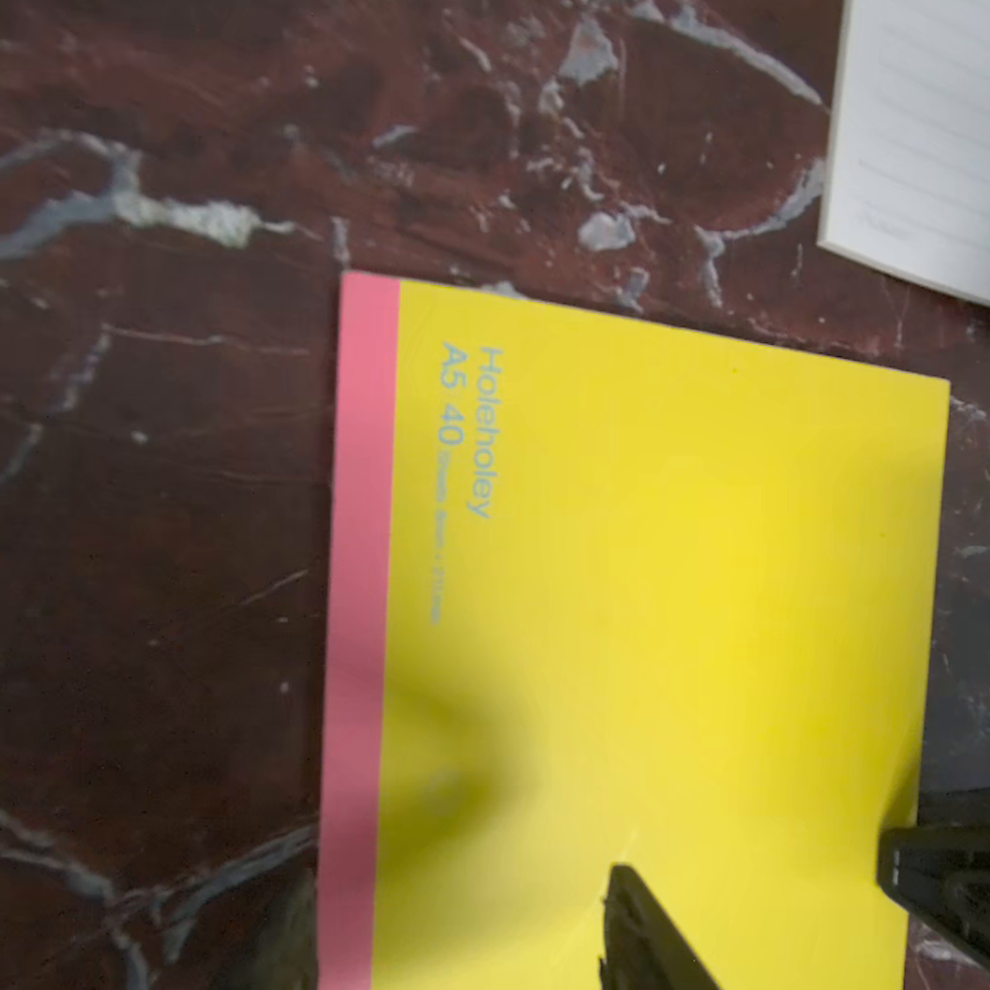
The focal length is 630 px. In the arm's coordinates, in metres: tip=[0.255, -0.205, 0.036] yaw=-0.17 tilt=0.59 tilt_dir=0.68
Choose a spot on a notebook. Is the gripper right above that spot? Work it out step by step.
Notebook: pixel (638, 529)
Where the gripper would land: (413, 830)
Error right in the image: about 0.048 m
Error up in the image: about 0.050 m
Image right, in the arm's axes = (cos(yaw), sin(yaw)) = (cos(-0.17), sin(-0.17)) = (0.986, -0.169)
Image up, in the arm's axes = (-sin(yaw), cos(yaw)) = (0.169, 0.986)
Move = error right * image right + error up * image up = 0.048 * (0.986, -0.169) + 0.050 * (0.169, 0.986) = (0.056, 0.041) m
New position = tip + move = (0.255, -0.205) + (0.056, 0.041) = (0.311, -0.164) m
Length of the move = sqrt(0.056^2 + 0.041^2) = 0.069 m
Lined up (within 0.02 m)? 0.069 >= 0.02, so no
